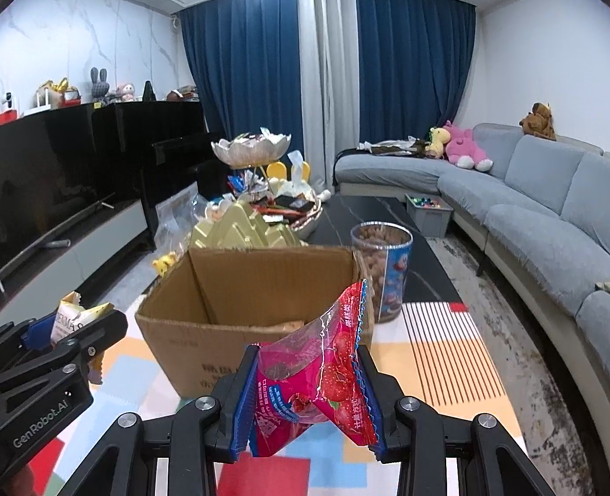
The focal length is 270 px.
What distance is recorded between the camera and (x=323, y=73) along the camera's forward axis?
7.244ft

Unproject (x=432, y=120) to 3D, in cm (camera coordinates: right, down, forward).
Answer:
(125.6, -131.7, 229.0)

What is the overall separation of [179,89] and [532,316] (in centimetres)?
325.5

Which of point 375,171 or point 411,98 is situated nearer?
point 375,171

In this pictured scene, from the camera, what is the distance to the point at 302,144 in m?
2.514

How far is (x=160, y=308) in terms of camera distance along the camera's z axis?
10.90 inches

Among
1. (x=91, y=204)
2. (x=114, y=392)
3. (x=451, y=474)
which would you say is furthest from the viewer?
(x=91, y=204)

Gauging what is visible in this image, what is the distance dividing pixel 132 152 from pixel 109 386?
168.3 centimetres

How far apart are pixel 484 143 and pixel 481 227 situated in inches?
52.31

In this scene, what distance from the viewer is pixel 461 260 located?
1.371 metres

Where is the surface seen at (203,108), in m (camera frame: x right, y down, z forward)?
(-1.054, -1.503, 2.462)

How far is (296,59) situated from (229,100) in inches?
30.12

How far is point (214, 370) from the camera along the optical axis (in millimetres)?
245

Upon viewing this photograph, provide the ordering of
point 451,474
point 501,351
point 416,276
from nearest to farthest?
1. point 451,474
2. point 416,276
3. point 501,351

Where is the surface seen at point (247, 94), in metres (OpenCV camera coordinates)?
(-0.549, -1.518, 2.306)

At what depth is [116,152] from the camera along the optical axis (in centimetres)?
143.3

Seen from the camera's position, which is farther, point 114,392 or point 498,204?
point 498,204

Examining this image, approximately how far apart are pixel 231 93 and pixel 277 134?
2.133 feet

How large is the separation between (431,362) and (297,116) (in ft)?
8.259

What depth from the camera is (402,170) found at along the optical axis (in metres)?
1.775

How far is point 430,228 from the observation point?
1.618 meters

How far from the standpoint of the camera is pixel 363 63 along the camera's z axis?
214.7 centimetres

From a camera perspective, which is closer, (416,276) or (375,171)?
(416,276)
